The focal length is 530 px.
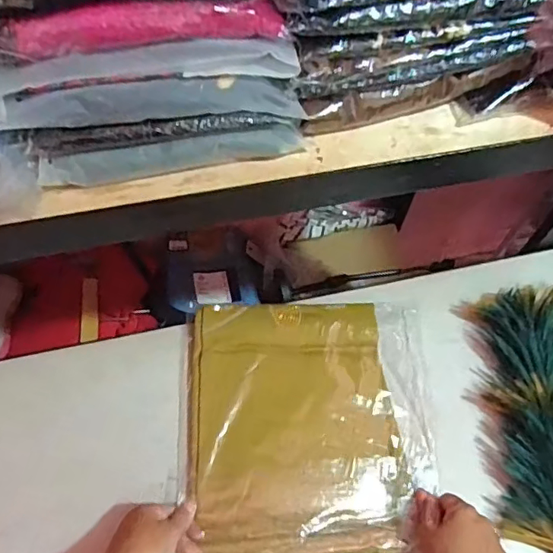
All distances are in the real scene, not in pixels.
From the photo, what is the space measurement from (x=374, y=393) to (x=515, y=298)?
0.204 metres

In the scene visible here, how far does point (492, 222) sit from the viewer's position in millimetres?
1489

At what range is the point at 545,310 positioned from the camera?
63.0cm

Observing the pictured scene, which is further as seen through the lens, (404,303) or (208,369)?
(404,303)

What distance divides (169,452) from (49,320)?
0.608 metres

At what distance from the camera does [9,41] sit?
1.491 feet

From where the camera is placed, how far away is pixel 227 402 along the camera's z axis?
58.5cm

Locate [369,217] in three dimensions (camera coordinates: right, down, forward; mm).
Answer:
(208, -125, 1239)

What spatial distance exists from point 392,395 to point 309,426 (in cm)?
10.7

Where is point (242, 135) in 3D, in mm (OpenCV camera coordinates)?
(-36, -140, 562)

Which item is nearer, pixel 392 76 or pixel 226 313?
pixel 392 76

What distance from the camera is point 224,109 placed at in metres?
0.537

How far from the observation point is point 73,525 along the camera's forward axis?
1.737 feet

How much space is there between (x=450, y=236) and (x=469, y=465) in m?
0.977

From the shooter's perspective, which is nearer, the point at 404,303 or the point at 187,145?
the point at 187,145

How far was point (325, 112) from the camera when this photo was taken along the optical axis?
58.1 cm

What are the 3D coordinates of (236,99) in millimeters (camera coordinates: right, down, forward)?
(-40, -165, 534)

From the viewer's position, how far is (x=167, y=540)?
46.2 centimetres

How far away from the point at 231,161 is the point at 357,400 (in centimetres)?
29.2

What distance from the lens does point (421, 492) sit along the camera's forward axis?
554 mm

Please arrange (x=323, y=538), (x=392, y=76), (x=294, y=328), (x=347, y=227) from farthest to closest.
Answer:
1. (x=347, y=227)
2. (x=294, y=328)
3. (x=392, y=76)
4. (x=323, y=538)

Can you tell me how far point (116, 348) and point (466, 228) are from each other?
1.133 m

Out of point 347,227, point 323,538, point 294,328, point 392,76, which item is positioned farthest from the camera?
point 347,227
